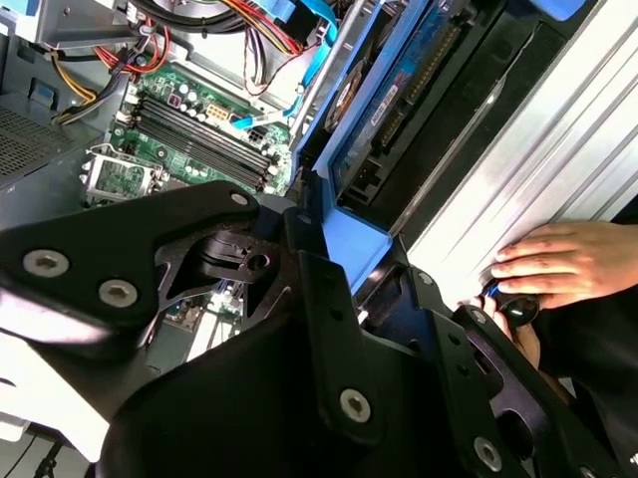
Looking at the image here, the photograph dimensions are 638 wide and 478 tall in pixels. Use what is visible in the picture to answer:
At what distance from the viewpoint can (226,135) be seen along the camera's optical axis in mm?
376

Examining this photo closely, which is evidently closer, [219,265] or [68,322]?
[68,322]

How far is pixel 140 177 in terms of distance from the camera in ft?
1.32

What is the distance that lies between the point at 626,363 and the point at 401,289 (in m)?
0.60

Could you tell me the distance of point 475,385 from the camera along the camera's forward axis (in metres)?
0.08

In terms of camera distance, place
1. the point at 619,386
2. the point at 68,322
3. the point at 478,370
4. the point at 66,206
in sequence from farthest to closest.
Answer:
the point at 619,386, the point at 66,206, the point at 478,370, the point at 68,322

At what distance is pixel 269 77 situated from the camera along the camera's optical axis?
0.36m

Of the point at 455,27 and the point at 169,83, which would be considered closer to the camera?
the point at 455,27

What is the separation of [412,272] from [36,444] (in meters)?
1.77

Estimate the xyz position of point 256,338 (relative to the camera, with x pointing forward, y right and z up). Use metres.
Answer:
(0.078, -0.012, -0.020)

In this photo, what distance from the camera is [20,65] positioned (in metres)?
0.36

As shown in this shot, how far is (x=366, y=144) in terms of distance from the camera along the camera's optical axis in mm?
138

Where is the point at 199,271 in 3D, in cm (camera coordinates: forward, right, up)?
(10.1, -3.0, -0.9)

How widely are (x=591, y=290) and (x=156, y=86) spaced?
1.583 feet

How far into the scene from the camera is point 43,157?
12.28 inches

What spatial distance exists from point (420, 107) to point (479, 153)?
0.391ft

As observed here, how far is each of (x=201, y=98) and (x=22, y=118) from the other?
0.16 meters

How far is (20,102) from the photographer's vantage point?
364mm

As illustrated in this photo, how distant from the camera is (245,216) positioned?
10.4 cm

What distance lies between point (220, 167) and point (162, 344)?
193 mm

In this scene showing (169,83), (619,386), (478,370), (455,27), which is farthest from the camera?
(619,386)

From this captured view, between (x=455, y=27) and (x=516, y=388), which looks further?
(x=455, y=27)

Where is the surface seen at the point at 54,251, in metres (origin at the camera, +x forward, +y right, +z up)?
(0.068, -0.046, -0.003)
